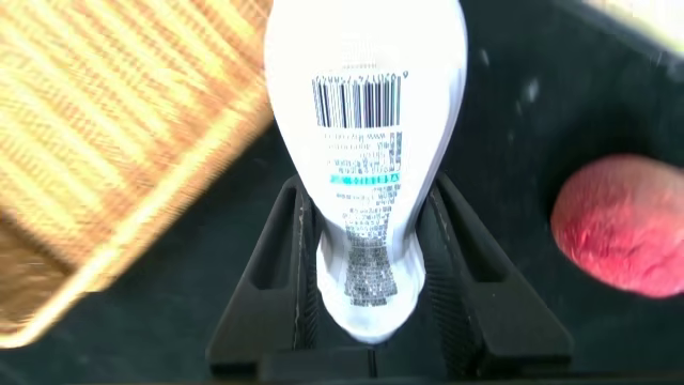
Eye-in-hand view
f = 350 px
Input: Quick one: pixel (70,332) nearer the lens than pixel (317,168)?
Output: No
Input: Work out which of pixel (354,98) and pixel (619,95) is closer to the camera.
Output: Pixel (354,98)
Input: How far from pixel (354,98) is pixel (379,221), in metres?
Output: Approx. 0.037 m
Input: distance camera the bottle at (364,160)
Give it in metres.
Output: Approx. 0.089 m
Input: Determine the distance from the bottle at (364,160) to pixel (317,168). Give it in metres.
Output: Approx. 0.013 m
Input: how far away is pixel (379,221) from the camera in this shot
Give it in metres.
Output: Approx. 0.100 m
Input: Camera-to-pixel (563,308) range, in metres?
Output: Approx. 0.243 m
